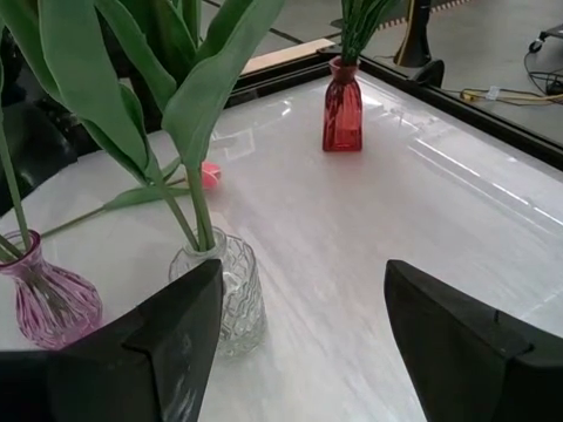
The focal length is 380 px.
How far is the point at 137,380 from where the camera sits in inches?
2.04

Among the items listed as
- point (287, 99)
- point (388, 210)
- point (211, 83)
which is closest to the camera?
point (211, 83)

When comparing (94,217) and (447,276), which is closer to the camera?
(447,276)

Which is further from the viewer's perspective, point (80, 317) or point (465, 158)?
point (465, 158)

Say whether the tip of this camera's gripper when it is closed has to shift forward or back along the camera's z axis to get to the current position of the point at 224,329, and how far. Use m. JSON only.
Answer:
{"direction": "forward", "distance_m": 0.173}

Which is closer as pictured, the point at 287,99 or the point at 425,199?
the point at 425,199

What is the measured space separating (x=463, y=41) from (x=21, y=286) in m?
3.44

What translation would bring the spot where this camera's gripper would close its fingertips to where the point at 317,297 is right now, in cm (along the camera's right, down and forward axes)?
(2.5, 6.0, 23.8)

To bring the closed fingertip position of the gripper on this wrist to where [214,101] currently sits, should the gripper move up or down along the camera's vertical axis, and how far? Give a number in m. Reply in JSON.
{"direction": "up", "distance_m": 0.061}

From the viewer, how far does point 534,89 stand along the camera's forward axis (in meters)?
2.35

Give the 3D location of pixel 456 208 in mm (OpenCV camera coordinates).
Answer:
(191, -3, 418)

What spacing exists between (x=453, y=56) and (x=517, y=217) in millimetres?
2822

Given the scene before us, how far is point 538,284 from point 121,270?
0.40 m

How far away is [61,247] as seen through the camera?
1.361 ft

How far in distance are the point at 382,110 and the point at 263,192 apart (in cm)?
24.9

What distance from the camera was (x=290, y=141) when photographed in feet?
1.76

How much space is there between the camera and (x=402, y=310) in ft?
0.31

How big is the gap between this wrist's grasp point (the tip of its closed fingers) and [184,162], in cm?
8.8

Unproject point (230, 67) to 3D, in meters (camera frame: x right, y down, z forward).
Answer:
(-0.018, -0.051, 0.134)

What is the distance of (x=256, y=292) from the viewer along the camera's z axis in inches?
11.23

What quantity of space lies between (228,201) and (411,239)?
211 millimetres

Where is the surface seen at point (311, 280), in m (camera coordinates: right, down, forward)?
(0.028, 0.066, 0.361)

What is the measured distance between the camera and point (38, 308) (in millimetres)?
277

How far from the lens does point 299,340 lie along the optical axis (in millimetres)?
317

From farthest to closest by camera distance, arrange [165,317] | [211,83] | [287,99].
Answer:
[287,99] → [211,83] → [165,317]

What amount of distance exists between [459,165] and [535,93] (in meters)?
2.36

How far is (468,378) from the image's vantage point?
69mm
